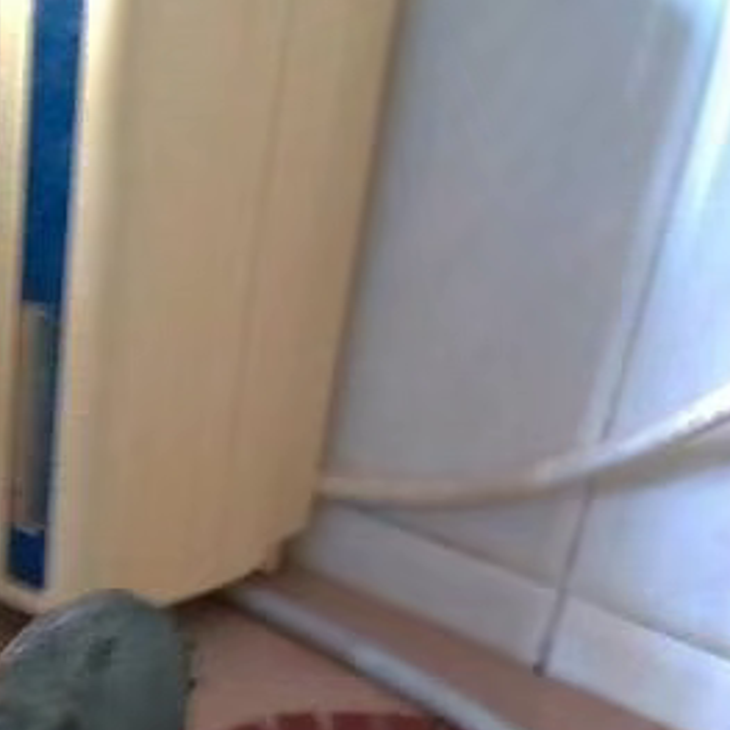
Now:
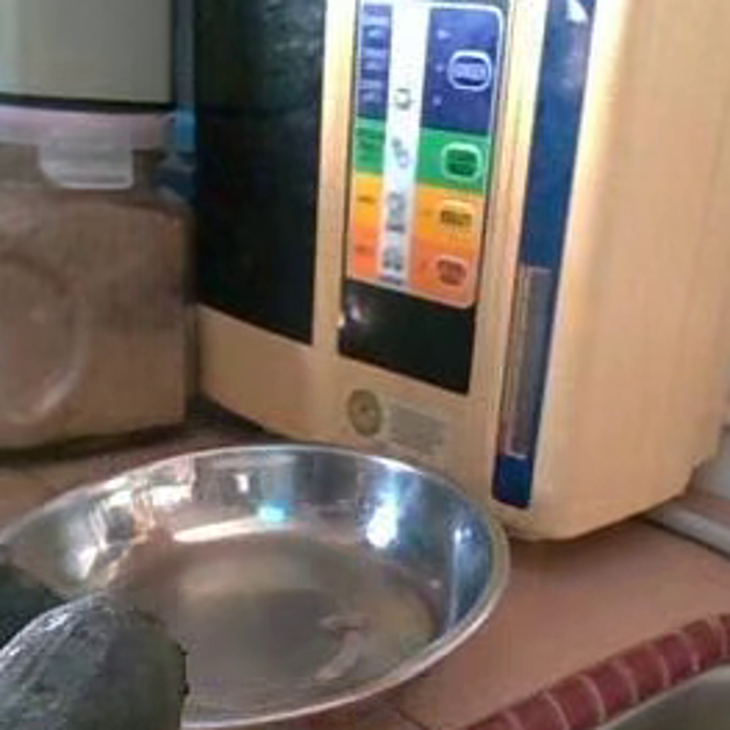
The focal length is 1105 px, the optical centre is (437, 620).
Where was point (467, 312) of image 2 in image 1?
out of view
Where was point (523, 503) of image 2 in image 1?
[38, 585]
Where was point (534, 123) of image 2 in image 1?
[27, 135]
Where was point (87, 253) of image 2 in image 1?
out of view
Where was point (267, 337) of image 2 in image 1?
out of view
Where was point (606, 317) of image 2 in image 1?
[126, 372]
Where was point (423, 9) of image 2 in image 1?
out of view
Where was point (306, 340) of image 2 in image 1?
out of view
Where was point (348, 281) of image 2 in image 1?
out of view
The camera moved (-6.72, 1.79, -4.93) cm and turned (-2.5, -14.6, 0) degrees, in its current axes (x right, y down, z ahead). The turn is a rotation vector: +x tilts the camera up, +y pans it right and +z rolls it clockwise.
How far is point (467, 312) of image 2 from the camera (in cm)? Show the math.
In image 1: out of view, so can't triangulate
Depth by eye ≈ 40.9 cm
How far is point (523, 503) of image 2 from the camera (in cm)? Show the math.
In image 1: (38, 585)
Lens distortion: small
Corrected for the turn = (38, 585) rotated by (2.5, 14.6, 0) degrees = (335, 540)
Parallax in x = 335 − 523 = -188 px
Pixels from centre = 335 − 437 = -102 px
Depth = (focal length × move right − pixels from centre × move ahead) / parallax = (1105 × (-6.72) − (-102) × (-4.93)) / (-188) = (-7425.6 − 502.86) / (-188) = -7928.46 / (-188) = 42.2 cm
